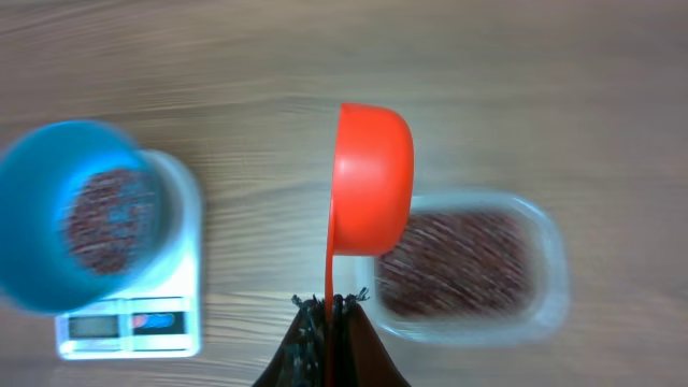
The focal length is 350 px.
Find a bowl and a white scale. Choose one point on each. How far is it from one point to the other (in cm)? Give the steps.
Bowl: at (72, 149), depth ≈ 33.4 cm
White scale: at (140, 324), depth ≈ 36.1 cm
Difference in the image plane ≈ 18.5 cm
Depth difference = 36.1 - 33.4 = 2.7 cm
Distance = sqrt(difference in the image plane^2 + depth difference^2) = sqrt(18.5^2 + 2.7^2) = 18.7 cm
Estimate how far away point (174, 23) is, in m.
0.437
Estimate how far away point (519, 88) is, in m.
0.373
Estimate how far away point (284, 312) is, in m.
0.364
